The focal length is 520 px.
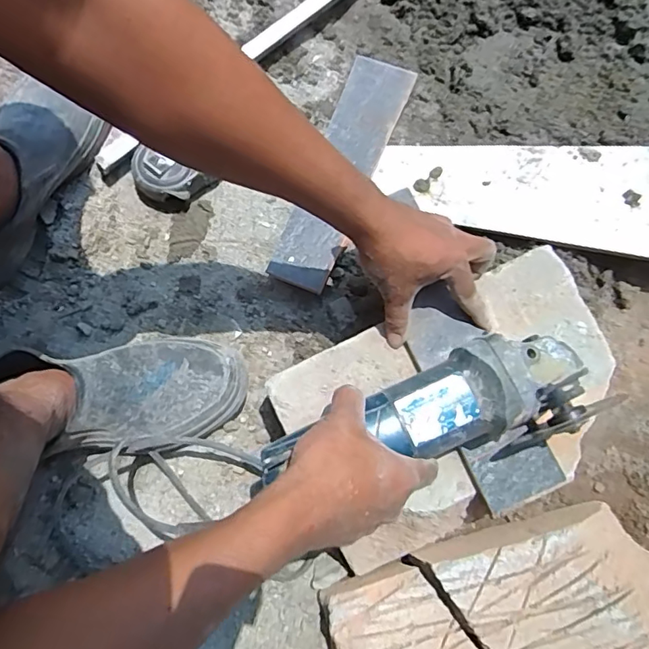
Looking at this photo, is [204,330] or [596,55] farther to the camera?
[596,55]

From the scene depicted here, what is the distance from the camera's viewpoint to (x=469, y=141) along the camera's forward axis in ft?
1.939

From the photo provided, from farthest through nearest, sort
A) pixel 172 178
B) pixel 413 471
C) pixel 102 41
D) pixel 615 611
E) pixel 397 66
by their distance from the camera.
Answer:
pixel 397 66 > pixel 172 178 > pixel 615 611 > pixel 413 471 > pixel 102 41

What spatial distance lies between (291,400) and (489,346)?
17.6 centimetres

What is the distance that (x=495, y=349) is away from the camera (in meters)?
0.391

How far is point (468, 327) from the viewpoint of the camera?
1.535ft

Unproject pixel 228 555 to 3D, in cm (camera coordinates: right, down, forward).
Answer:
(-5.3, 12.8, 28.8)

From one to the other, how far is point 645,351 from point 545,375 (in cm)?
24.3

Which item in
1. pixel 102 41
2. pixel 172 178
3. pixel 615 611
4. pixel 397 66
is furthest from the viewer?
pixel 397 66

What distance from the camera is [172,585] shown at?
0.276 metres

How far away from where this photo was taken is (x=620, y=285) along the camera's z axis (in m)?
0.567

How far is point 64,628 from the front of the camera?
0.824 feet

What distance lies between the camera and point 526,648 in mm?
425

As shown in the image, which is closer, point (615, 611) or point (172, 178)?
point (615, 611)

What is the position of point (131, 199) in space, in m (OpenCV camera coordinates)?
(-0.211, -0.138, 0.572)

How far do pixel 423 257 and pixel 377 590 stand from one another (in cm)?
29.0

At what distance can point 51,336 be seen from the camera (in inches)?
21.64

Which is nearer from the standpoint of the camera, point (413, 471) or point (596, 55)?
point (413, 471)

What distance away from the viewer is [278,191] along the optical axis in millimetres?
370

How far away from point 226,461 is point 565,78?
58.8cm

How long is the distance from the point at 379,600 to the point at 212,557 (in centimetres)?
22.6

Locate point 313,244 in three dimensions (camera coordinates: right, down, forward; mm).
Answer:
(-11, -84, 549)

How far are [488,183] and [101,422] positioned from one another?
0.460 metres
